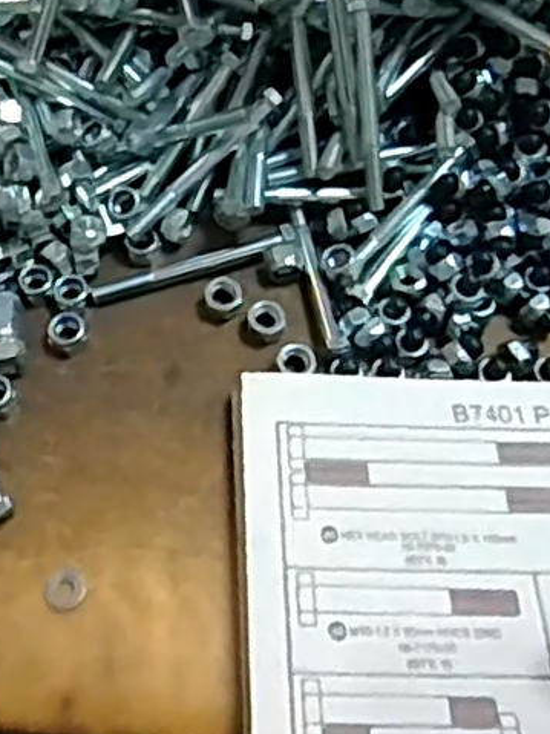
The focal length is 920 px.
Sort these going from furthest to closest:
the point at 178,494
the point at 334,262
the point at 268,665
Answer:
1. the point at 334,262
2. the point at 178,494
3. the point at 268,665

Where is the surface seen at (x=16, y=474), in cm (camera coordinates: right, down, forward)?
(-11.5, 4.7, 41.2)

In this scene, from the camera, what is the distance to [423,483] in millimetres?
411

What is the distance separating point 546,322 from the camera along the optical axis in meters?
0.46

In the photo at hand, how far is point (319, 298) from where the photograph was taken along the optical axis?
0.46 meters

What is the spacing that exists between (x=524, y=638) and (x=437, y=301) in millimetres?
151

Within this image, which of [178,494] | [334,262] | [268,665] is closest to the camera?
[268,665]

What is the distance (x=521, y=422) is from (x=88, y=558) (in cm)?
19.9

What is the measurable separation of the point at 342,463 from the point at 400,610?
0.06 m

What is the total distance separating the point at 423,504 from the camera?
1.337 feet

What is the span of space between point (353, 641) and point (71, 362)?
0.17 meters

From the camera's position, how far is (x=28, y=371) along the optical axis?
431mm

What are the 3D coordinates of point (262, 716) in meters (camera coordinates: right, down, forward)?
(-0.006, 0.126, 0.362)

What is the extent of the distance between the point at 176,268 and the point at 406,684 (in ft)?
0.70

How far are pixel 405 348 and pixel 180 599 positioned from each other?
15.4cm

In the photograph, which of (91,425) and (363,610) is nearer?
(363,610)

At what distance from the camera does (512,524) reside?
0.41 metres

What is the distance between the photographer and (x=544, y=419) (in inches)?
17.10

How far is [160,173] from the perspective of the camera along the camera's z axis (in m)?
0.47

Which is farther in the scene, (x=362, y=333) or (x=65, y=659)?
(x=362, y=333)

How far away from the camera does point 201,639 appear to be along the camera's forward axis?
1.273ft

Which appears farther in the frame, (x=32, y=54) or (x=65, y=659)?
(x=32, y=54)

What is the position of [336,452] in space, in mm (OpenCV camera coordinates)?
(25, 35, 412)
